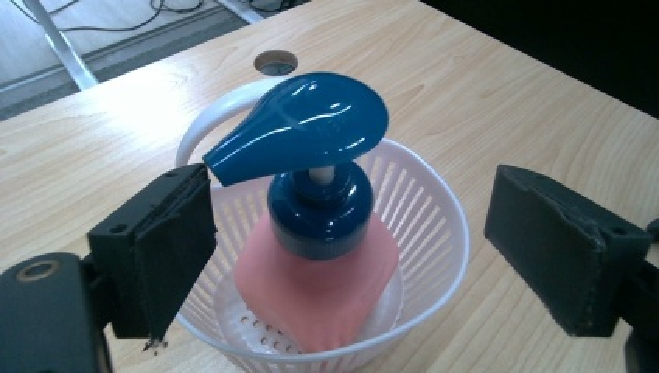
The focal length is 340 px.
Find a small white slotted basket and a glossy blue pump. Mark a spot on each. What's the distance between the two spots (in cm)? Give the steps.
Small white slotted basket: at (417, 207), depth ≈ 18.8 cm
Glossy blue pump: at (314, 123), depth ≈ 7.7 cm
Gap in the image plane ≈ 5.8 cm
Depth gap = 18.8 - 7.7 = 11.1 cm
Total distance = √(gap in the image plane² + depth gap²) = √(5.8² + 11.1²) = 12.5 cm
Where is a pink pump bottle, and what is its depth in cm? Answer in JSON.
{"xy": [316, 264], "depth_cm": 12.3}
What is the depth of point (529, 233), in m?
0.084
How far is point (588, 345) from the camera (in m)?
0.216
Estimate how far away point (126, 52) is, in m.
1.434
